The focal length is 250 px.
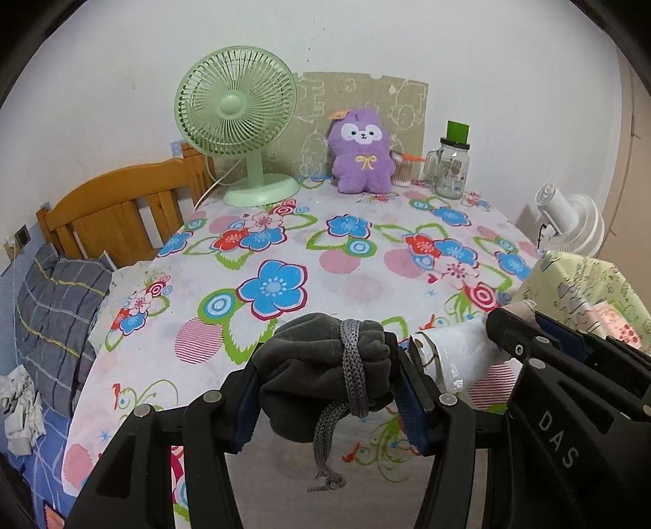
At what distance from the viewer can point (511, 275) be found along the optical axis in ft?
0.995

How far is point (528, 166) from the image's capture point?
22.25 inches

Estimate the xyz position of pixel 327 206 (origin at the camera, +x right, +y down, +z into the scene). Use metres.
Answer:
(-0.001, -0.145, 0.456)

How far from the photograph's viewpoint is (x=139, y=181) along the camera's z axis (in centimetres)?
52.5

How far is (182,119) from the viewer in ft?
1.017

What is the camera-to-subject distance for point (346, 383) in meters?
0.086

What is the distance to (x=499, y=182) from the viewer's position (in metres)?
0.617

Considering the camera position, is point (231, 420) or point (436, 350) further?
point (436, 350)

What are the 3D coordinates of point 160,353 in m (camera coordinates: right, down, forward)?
(-0.173, 0.072, 0.210)

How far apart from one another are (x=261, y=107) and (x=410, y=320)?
38.2cm

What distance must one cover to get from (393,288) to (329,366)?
210 mm

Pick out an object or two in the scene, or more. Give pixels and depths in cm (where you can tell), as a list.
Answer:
- green fan (240, 126): 33.5 cm
- floral table (285, 244): 35.7 cm
- dark grey drawstring pouch (317, 379): 8.8 cm
- cotton swab pot (401, 171): 53.8 cm
- glass jar (450, 167)
- purple plush toy (360, 157): 47.2 cm

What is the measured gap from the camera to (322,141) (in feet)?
1.833

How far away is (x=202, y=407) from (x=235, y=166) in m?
0.650

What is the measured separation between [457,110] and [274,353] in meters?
0.733

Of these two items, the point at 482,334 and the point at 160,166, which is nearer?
the point at 482,334

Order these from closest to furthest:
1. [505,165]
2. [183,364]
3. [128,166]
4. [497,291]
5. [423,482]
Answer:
[423,482]
[183,364]
[497,291]
[128,166]
[505,165]

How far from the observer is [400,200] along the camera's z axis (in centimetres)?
48.6
